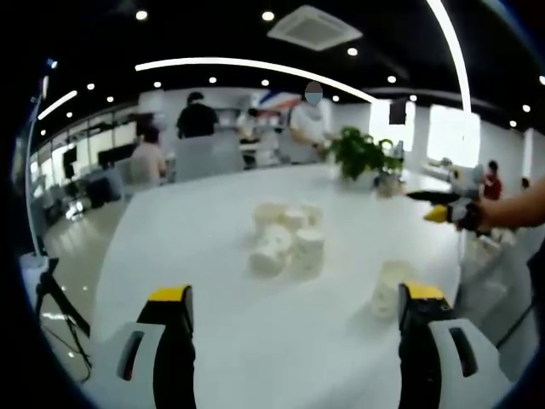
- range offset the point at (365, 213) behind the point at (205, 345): 42.1cm
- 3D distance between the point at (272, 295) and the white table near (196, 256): 19.8cm
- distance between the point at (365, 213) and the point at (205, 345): 59.3cm
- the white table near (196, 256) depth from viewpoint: 35.6cm
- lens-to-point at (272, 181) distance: 93.1cm
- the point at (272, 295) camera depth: 28.1cm
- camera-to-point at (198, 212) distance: 55.6cm
